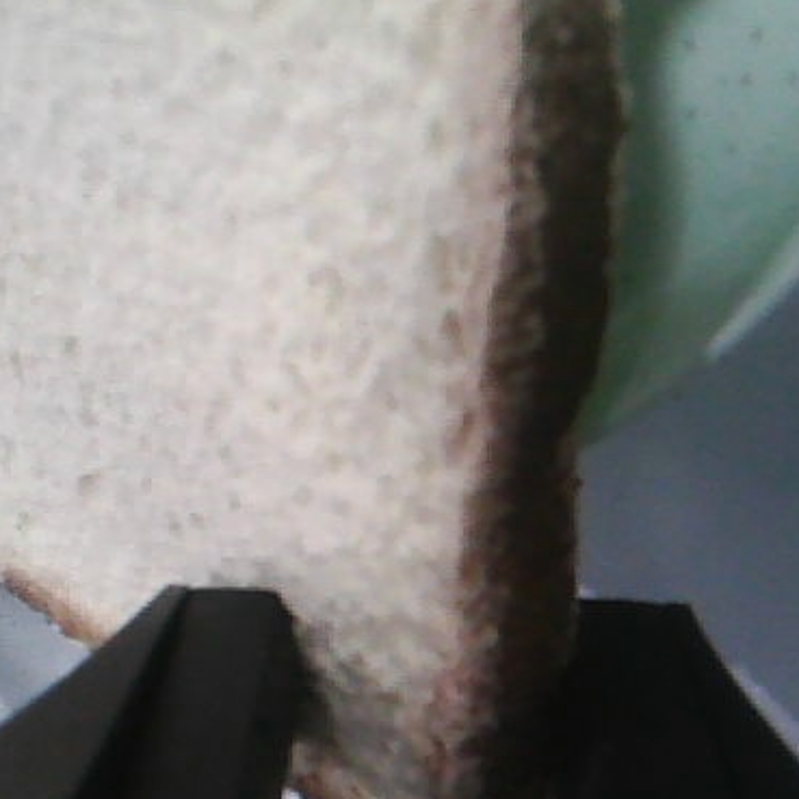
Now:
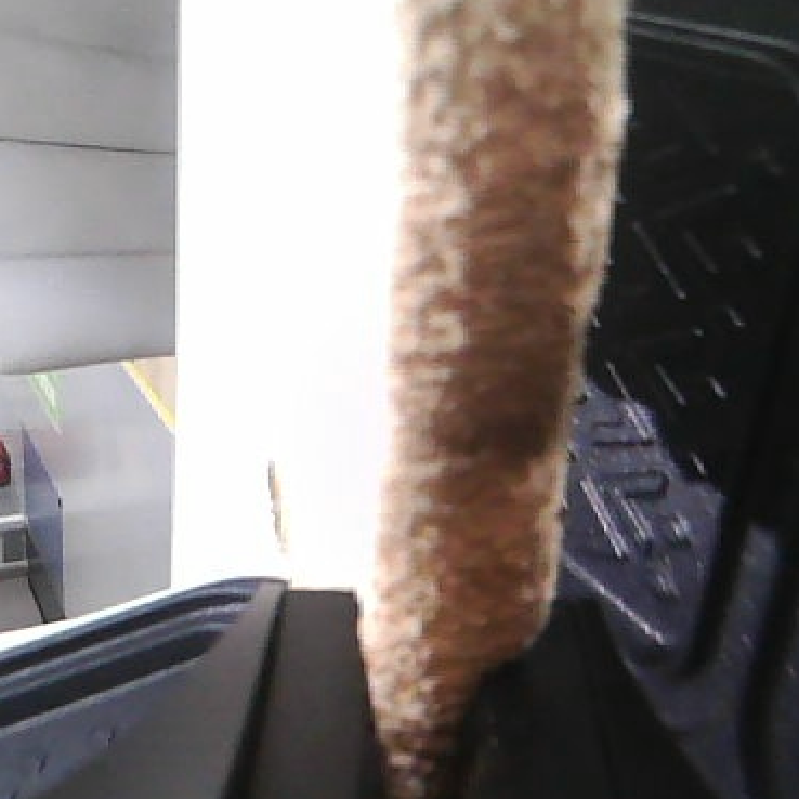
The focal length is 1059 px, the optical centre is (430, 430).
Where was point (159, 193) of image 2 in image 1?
out of view
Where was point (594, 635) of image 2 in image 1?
on the gripper
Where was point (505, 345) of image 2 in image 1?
moved
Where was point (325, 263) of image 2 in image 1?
out of view
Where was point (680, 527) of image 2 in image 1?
out of view
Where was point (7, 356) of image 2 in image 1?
out of view
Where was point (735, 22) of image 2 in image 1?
out of view
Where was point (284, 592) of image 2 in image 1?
on the gripper
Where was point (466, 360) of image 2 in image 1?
moved
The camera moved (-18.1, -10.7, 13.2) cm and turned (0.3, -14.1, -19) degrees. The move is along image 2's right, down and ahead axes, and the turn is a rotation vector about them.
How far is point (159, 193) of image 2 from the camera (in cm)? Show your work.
In image 1: out of view, so can't triangulate
Estimated depth ~ 126.8 cm
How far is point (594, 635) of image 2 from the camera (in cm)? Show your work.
In image 1: it moves with the camera, so can't triangulate
Estimated depth ~ 10.3 cm
